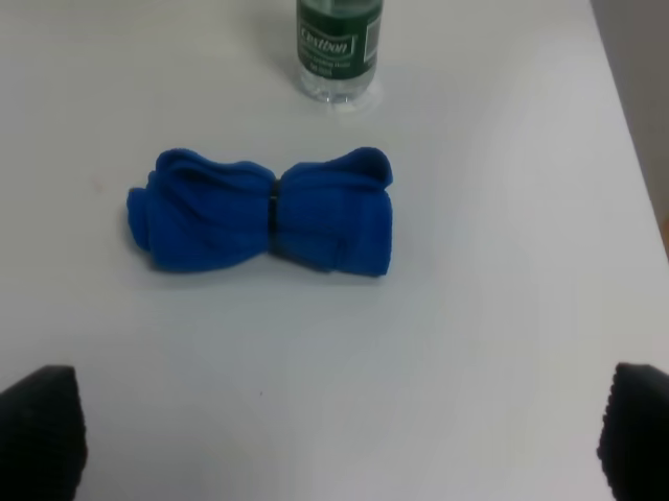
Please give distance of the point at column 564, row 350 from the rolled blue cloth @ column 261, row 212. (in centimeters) 20.6 centimeters
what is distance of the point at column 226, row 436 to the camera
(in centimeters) 35.9 centimeters
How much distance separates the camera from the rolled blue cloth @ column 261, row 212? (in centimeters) 38.0 centimeters
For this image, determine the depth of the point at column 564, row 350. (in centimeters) 40.0 centimeters
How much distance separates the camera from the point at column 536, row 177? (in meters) 0.471 meters
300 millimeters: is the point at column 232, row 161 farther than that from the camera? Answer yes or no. yes
